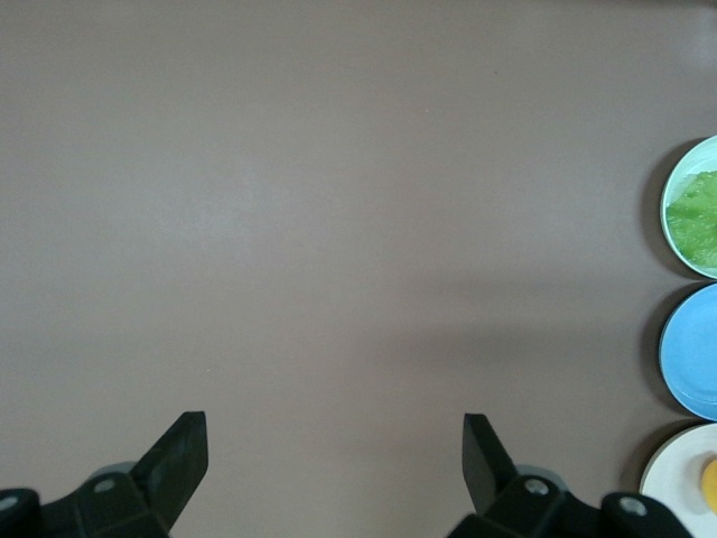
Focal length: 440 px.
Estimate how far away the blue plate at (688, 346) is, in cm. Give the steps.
Physical size ≈ 15.5 cm
Opposite edges: (688, 298), (688, 409)
Apparent size = 409 - 298 = 111 px
Depth = focal length × physical size / apparent size = 440 × 15.5 / 111 = 61.4 cm
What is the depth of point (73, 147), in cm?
59.3
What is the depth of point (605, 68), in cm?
58.8
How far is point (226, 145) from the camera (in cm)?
59.3
